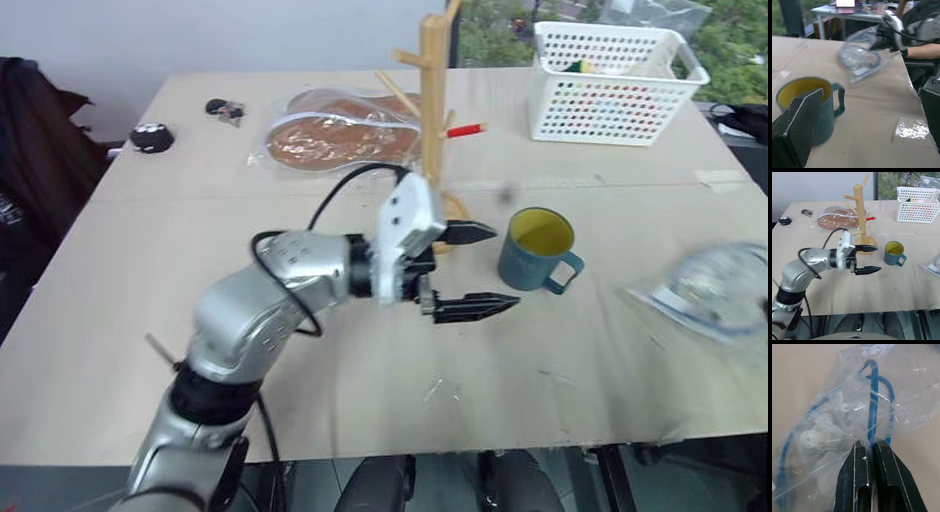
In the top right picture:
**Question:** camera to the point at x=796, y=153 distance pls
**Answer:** About 2.4 in.

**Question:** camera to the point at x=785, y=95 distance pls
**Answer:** About 8.7 in.

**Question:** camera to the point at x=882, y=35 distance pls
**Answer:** About 16.2 in.

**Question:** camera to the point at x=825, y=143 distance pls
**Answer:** About 9.3 in.

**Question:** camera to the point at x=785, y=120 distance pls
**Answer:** About 2.4 in.

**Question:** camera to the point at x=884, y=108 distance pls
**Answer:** About 12.1 in.

